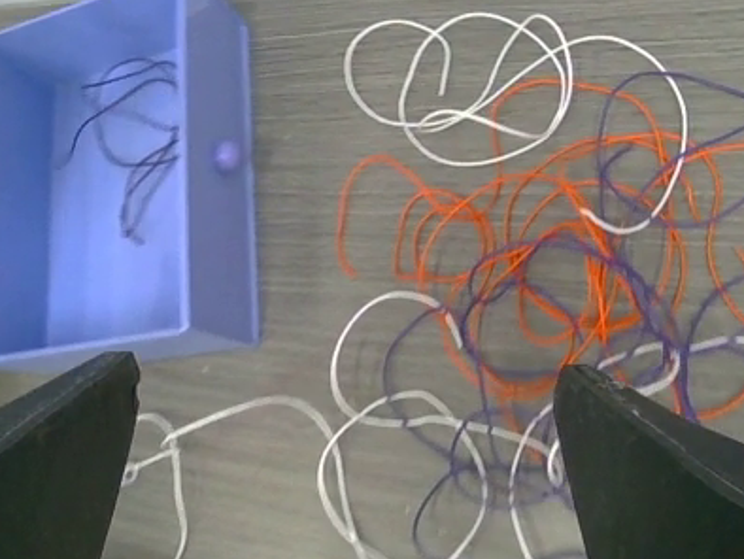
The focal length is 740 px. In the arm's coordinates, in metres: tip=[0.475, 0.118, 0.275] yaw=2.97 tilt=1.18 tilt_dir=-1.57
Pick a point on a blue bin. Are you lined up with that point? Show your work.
Blue bin: at (65, 282)
Spot straight below the gripper: (537, 451)
Offset right in the picture: about -0.315 m
Offset up in the picture: about 0.118 m
Picture right, in the arm's axes = (cos(yaw), sin(yaw)) = (cos(2.97), sin(2.97)) = (-0.985, 0.171)
Picture up, in the arm's axes = (-sin(yaw), cos(yaw)) = (-0.171, -0.985)
Move = offset right * picture right + offset up * picture up = -0.315 * (-0.985, 0.171) + 0.118 * (-0.171, -0.985) = (0.290, -0.170) m
Target = tip + move = (0.475, 0.118) + (0.290, -0.170) = (0.765, -0.052) m
Distance to move = sqrt(0.290^2 + (-0.170)^2) = 0.336 m
Lined up (within 0.02 m)? 0.336 >= 0.02, so no
